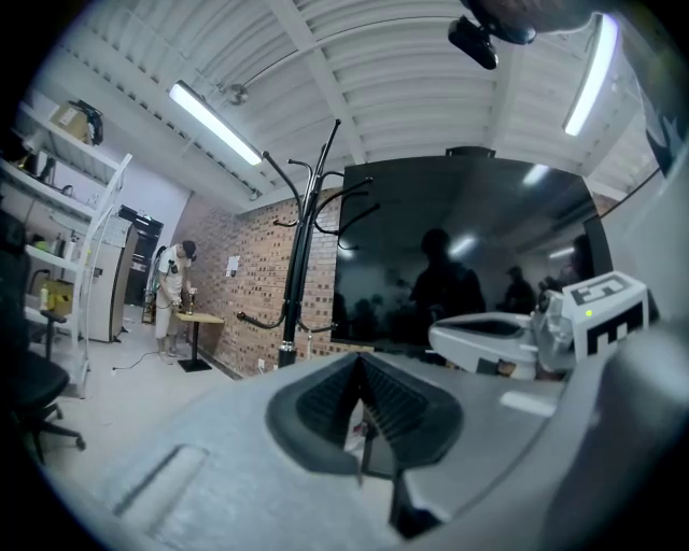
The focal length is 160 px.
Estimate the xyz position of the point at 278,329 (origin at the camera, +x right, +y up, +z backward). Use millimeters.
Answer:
(-685, -552, -1440)

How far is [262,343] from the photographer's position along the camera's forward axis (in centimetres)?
146.1

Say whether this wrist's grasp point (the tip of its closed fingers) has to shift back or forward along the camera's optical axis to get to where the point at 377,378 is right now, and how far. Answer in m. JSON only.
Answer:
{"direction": "back", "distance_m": 0.024}

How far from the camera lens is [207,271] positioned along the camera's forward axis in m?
2.11

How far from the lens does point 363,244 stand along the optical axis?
1.652 feet

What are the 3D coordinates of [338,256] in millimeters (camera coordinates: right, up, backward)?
(-35, 53, -525)

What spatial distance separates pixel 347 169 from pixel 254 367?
1924 millimetres

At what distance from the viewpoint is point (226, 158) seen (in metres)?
1.50

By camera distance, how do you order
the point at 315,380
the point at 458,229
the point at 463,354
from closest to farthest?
the point at 315,380 → the point at 463,354 → the point at 458,229

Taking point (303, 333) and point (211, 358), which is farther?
point (211, 358)

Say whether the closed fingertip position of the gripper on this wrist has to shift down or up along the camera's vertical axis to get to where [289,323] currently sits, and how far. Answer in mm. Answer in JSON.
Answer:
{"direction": "down", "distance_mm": 80}

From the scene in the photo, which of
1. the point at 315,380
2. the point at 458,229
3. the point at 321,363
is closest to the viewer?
the point at 315,380

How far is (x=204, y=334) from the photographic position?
1821 millimetres

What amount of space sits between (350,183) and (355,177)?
1.38 inches

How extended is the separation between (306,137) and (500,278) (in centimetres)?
198.8

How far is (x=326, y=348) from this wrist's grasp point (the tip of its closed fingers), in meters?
1.28

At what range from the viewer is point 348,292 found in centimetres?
48.9

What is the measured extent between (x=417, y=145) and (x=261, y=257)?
2.11 m

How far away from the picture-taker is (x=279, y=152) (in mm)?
1561

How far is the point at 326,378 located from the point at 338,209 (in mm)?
1620

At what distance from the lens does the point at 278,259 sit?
64.71 inches

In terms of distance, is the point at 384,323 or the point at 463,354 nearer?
the point at 463,354

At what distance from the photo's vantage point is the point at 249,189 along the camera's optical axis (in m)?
2.10

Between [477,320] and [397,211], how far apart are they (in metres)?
0.42

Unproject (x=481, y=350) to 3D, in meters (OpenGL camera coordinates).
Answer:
(0.105, -0.062, -0.100)

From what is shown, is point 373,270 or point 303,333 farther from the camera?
point 303,333

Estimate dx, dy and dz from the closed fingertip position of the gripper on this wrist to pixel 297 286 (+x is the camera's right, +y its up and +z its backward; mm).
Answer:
(-146, 16, -310)
